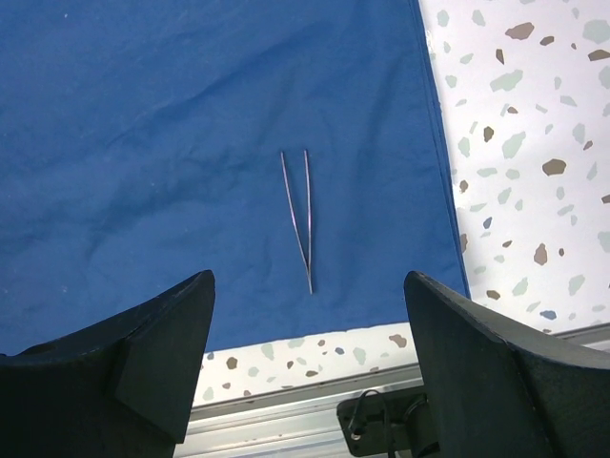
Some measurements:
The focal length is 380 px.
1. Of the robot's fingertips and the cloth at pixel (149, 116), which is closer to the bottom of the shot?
the robot's fingertips
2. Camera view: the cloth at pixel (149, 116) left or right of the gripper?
left
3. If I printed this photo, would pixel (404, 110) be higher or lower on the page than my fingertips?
higher
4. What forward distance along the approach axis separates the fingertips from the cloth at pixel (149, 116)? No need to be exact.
8 in
